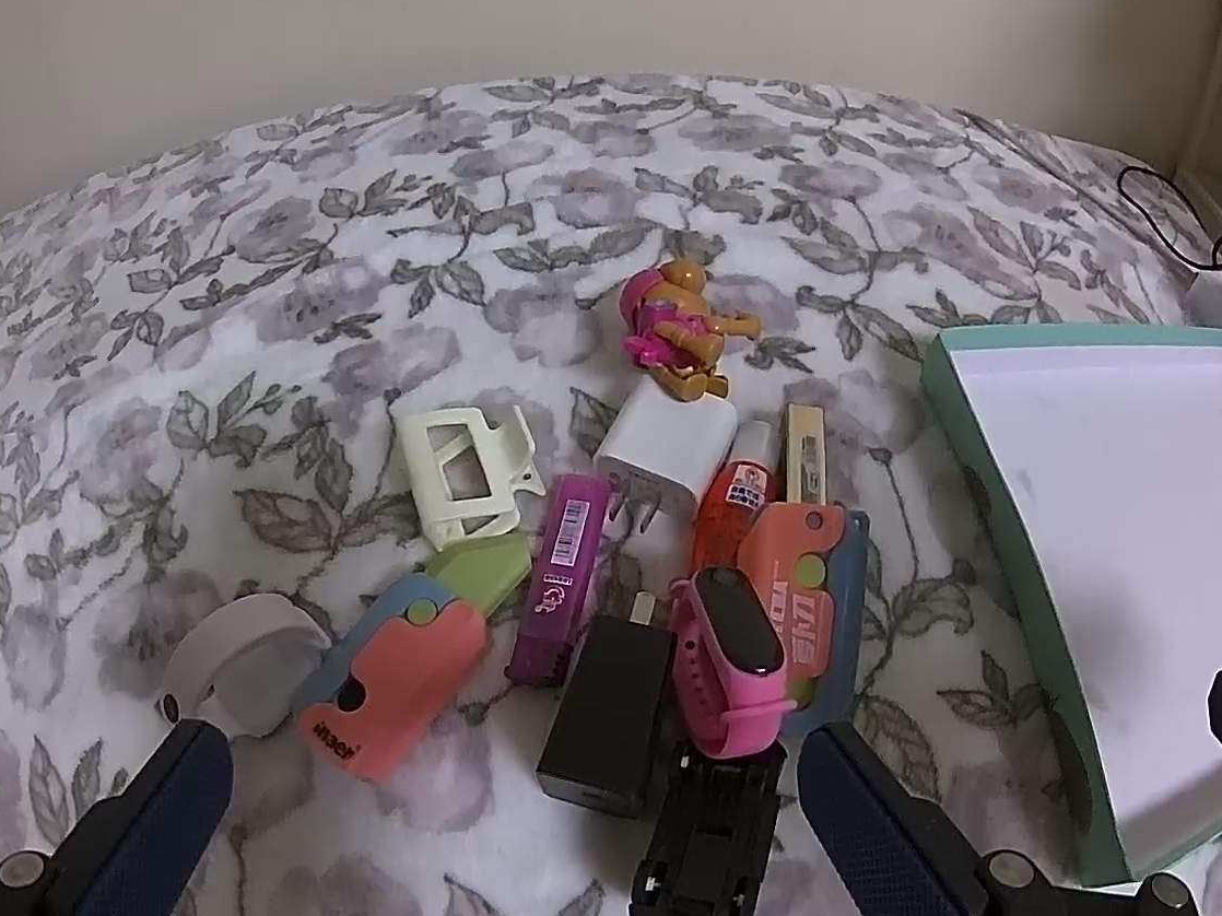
Quick one: the white charger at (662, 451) wider than 0.02 metres? True or false?
true
In screen terms, is the white charger up or down from the pink watch?
up
If the pink watch at (729, 664) had to go to where the purple tube at (553, 614) is, what would the move be in the camera's left/right, up/down and forward/back directions? Measure in metres.
left by 0.040 metres / up by 0.005 metres / forward by 0.066 metres
